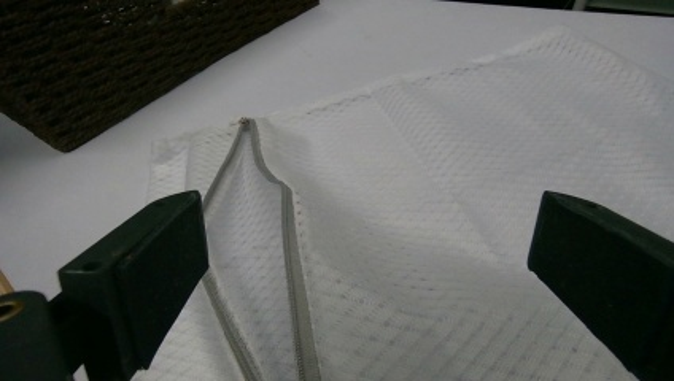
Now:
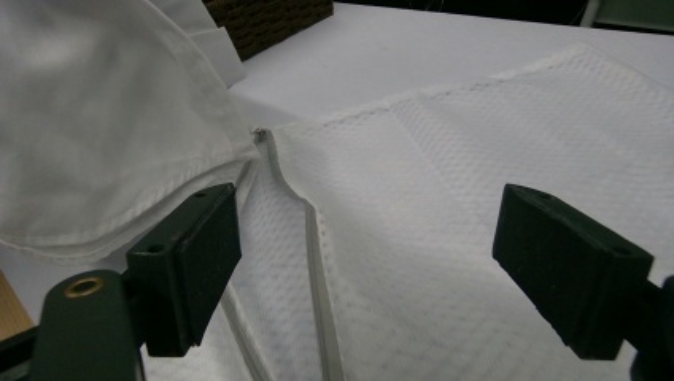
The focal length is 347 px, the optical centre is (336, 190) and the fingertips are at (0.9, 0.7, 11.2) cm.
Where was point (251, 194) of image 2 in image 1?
[235, 181]
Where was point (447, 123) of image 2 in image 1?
[426, 107]
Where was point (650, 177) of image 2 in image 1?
[619, 153]
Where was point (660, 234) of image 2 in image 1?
[626, 207]
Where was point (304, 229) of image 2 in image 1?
[280, 211]
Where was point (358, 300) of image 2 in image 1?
[329, 273]
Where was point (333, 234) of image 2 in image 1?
[309, 214]
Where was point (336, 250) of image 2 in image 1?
[311, 229]
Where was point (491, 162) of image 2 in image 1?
[468, 144]
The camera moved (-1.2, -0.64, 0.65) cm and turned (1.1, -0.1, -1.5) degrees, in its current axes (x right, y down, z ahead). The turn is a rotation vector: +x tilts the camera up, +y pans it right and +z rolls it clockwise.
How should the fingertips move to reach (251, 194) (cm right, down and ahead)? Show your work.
Match in image 1: (235, 181)
Lens distortion: small
Corrected for the turn = (235, 181) rotated by (-1.1, 0.1, 1.5) degrees = (236, 185)
Shift in x = 236 - 251 = -15 px
Pixels from centre = 236 - 336 = -100 px
Depth = (focal length × move right - pixels from centre × move ahead) / shift = (347 × (-1.2) - (-100) × 0.65) / (-15) = (-416.4 - (-65)) / (-15) = -351.4 / (-15) = 23.4 cm
Right of the camera = (x - centre x) × depth / focal length = (251 - 336) × 23.4 / 347 = -5.7 cm
Down from the camera = (y - centre y) × depth / focal length = (194 - 190) × 23.4 / 347 = 0.3 cm
From the fingertips = (right, down, depth) - fingertips = (-5.7, 0.3, 23.4) - (0.9, 0.7, 11.2) = (-6.6, -0.4, 12.2) cm
Would the fingertips close on that exact spot? no
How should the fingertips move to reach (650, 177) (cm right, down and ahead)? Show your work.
Match in image 1: (619, 153)
Lens distortion: small
Corrected for the turn = (619, 153) rotated by (-1.1, 0.1, 1.5) degrees = (620, 167)
Shift in x = 620 - 650 = -30 px
Pixels from centre = 620 - 336 = 284 px
Depth = (focal length × move right - pixels from centre × move ahead) / shift = (347 × (-1.2) - 284 × 0.65) / (-30) = (-416.4 - 184.6) / (-30) = -601 / (-30) = 20.0 cm
Right of the camera ≈ 18.3 cm
Down from the camera ≈ -0.8 cm
From the fingertips = (right, down, depth) - fingertips = (18.3, -0.8, 20.0) - (0.9, 0.7, 11.2) = (17.4, -1.5, 8.8) cm
Would the fingertips close on that exact spot? no
